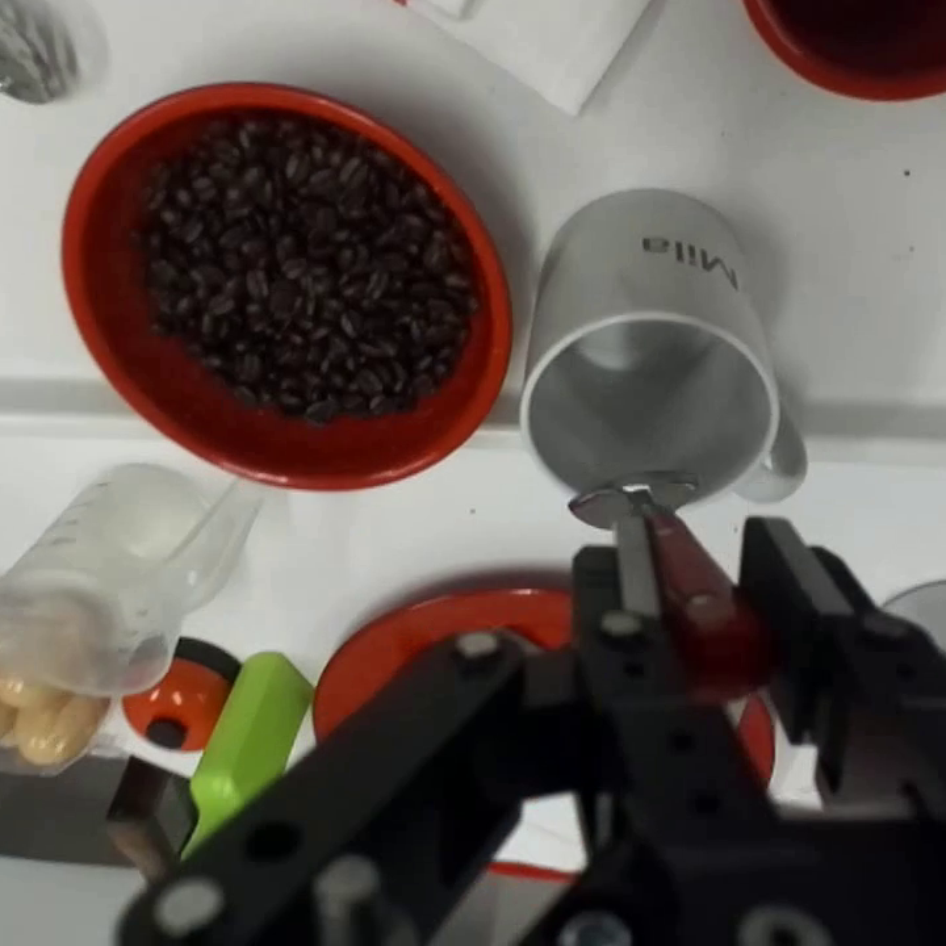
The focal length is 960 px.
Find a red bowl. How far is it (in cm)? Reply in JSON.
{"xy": [363, 451], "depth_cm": 39.7}
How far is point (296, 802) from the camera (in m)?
0.095
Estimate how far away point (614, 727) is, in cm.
10.1
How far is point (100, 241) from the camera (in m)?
0.351
